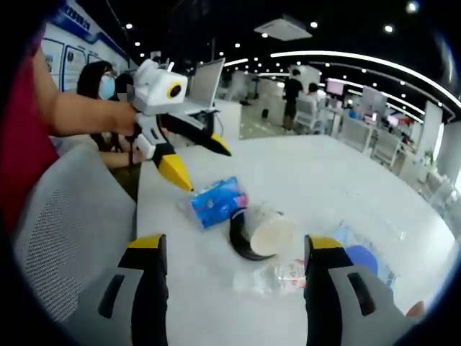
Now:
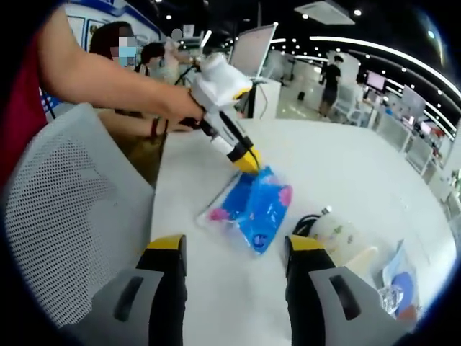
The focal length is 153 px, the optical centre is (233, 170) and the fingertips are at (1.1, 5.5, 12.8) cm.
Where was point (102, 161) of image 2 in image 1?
[99, 187]
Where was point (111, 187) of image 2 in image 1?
[105, 205]
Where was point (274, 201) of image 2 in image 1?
[230, 203]
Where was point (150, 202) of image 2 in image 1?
[134, 212]
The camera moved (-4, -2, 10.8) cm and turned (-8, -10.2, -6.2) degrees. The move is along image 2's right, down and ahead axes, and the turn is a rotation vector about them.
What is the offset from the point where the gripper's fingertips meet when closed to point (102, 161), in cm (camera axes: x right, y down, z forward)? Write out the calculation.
Same point in image 1: (99, 187)
Lens distortion: too large to triangulate
Depth ≈ 15.0 cm
Right of the camera ≈ -17.7 cm
Down from the camera ≈ -1.1 cm
From the fingertips = (right, down, depth) - fingertips = (-17.7, -1.1, 15.0) - (1.1, 5.5, 12.8) = (-18.8, -6.6, 2.2) cm
Between the fingers? no
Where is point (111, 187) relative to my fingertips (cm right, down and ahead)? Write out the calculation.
Same point in image 1: (105, 205)
Lens distortion: too large to triangulate
Depth ≈ 15.7 cm
Right of the camera ≈ -16.5 cm
Down from the camera ≈ 2.4 cm
From the fingertips = (right, down, depth) - fingertips = (-16.5, 2.4, 15.7) - (1.1, 5.5, 12.8) = (-17.6, -3.1, 2.9) cm
Between the fingers? no
